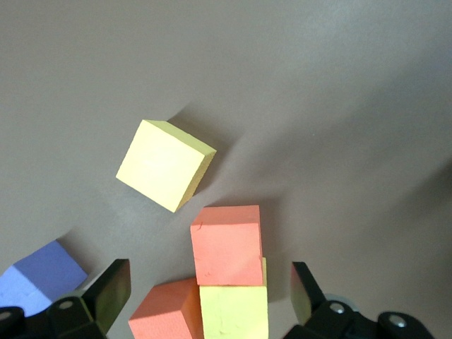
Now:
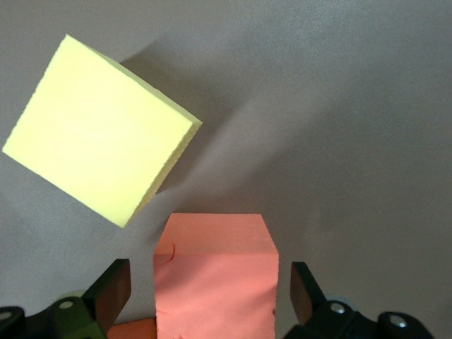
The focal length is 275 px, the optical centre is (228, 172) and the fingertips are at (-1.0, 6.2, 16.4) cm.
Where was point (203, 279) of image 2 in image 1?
[218, 239]
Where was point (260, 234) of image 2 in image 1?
[252, 215]
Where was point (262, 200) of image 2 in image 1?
[257, 197]
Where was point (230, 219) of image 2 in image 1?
[237, 208]
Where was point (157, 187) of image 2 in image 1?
[192, 191]
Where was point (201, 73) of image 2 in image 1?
[213, 121]
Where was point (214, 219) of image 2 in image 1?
[227, 209]
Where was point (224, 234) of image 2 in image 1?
[231, 216]
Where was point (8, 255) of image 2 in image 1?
[111, 237]
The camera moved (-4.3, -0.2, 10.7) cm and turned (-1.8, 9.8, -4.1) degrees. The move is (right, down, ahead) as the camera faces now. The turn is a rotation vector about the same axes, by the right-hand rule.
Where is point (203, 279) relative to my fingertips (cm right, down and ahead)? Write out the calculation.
Same point in image 1: (218, 239)
Lens distortion: small
Without the rotation = (218, 239) rotated by (1.8, -9.8, 4.1) degrees = (166, 229)
Parallax in y = 229 - 279 = -50 px
Pixels from centre = 229 - 172 = 57 px
Depth = (focal length * move down - pixels from centre * move ahead) / parallax = (275 * (-0.2) - 57 * 10.7) / (-50) = (-55 - 609.9) / (-50) = -664.9 / (-50) = 13.3 cm
Right of the camera = (x - centre x) * depth / focal length = (203 - 228) * 13.3 / 275 = -1.2 cm
Down from the camera = (y - centre y) * depth / focal length = (279 - 172) * 13.3 / 275 = 5.2 cm
From the fingertips = (right, down, depth) - fingertips = (-1.2, 5.2, 13.3) - (-1.0, 6.2, 16.4) = (-0.2, -1.0, -3.1) cm
Between the fingers? maybe
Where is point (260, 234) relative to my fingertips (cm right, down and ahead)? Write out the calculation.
Same point in image 1: (252, 215)
Lens distortion: small
Without the rotation = (252, 215) rotated by (1.8, -9.8, 4.1) degrees = (202, 206)
Parallax in x = 202 - 260 = -58 px
Pixels from centre = 202 - 228 = -26 px
Depth = (focal length * move right - pixels from centre * move ahead) / parallax = (275 * (-4.3) - (-26) * 10.7) / (-58) = (-1182.5 - (-278.2)) / (-58) = -904.3 / (-58) = 15.6 cm
Right of the camera = (x - centre x) * depth / focal length = (260 - 228) * 15.6 / 275 = 1.8 cm
Down from the camera = (y - centre y) * depth / focal length = (234 - 172) * 15.6 / 275 = 3.5 cm
From the fingertips = (right, down, depth) - fingertips = (1.8, 3.5, 15.6) - (-1.0, 6.2, 16.4) = (2.8, -2.7, -0.8) cm
Between the fingers? no
